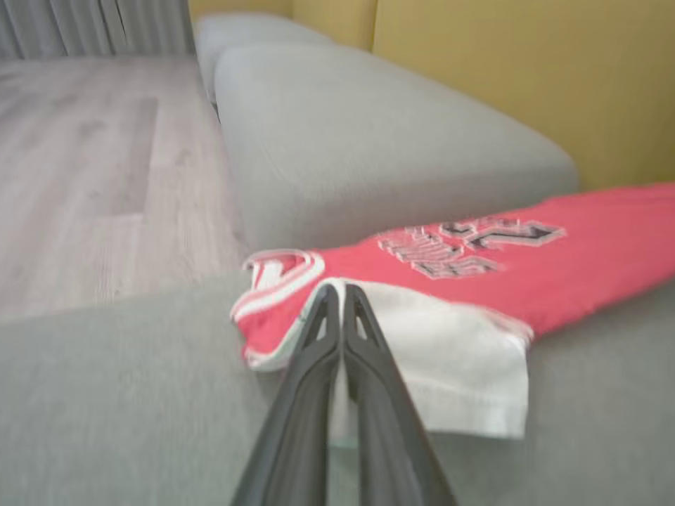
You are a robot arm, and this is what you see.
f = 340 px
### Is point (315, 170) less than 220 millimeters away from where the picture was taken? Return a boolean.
False

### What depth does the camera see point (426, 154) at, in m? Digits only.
0.518

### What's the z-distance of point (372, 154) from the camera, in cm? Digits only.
50.3

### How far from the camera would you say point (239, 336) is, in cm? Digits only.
21.2

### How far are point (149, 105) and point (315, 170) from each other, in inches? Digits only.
65.4

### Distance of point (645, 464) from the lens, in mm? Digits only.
149

